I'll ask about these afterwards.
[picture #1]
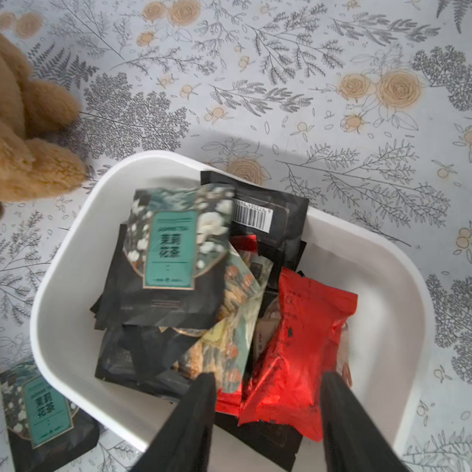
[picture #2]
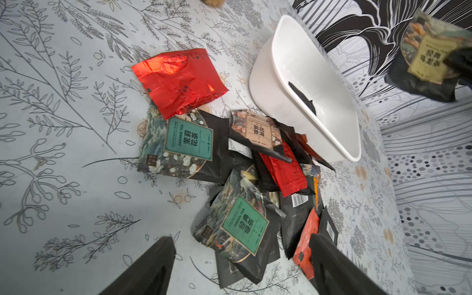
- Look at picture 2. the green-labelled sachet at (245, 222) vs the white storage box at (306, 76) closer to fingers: green-labelled sachet
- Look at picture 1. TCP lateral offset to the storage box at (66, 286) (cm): left: 15.0
